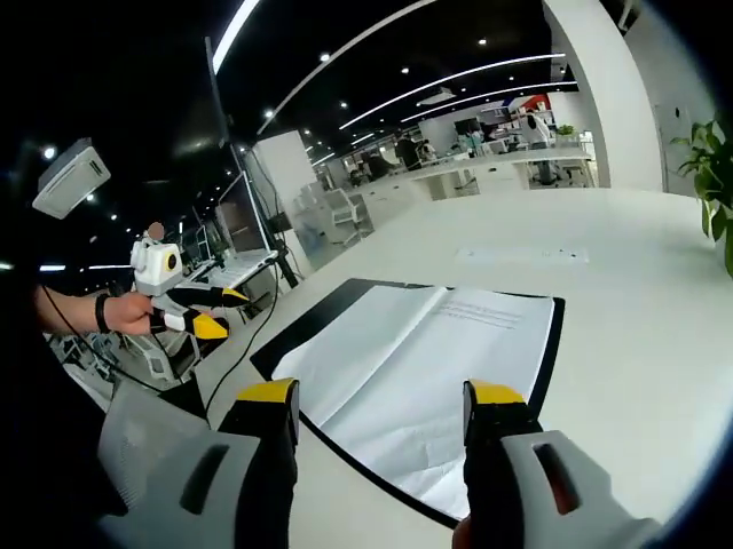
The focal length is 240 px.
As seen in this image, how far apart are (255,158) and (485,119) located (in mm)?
4599

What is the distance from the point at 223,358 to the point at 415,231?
26.62 inches

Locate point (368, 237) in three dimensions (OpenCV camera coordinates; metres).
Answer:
(-0.029, -0.164, 0.925)

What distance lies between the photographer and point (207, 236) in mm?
1249

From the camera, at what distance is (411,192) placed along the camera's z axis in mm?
2586

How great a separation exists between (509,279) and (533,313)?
110 millimetres

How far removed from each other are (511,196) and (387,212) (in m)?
2.16

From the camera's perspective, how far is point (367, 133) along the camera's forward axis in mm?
4828

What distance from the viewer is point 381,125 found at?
188.85 inches

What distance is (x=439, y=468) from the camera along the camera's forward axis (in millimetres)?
152

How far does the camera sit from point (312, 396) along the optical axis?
0.29 m

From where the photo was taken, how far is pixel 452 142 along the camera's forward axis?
15.418ft

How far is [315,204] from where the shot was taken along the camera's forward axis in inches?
147.40

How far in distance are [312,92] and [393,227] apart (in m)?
4.12

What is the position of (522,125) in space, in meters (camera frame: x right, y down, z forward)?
(2.626, -2.766, 3.070)

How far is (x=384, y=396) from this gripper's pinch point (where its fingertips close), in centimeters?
14.9

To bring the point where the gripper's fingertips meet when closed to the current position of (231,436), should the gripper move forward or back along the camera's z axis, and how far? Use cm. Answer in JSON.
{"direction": "back", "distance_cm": 7.1}

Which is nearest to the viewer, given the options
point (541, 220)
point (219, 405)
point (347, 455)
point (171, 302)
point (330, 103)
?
point (347, 455)

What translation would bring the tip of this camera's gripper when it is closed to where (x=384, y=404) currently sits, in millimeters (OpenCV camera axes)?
(5, 78, 120)

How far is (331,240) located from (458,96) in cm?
455.1

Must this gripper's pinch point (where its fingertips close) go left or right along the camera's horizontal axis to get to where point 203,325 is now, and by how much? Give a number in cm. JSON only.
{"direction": "left", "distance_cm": 21.7}

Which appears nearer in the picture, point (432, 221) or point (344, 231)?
point (432, 221)

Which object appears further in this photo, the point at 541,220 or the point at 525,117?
the point at 525,117

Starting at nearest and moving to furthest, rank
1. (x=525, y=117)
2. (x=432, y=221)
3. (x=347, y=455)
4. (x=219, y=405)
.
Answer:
(x=347, y=455)
(x=219, y=405)
(x=432, y=221)
(x=525, y=117)

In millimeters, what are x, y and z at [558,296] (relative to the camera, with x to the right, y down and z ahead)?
(274, 26, 287)

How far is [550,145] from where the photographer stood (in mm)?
2954

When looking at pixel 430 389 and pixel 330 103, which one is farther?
pixel 330 103
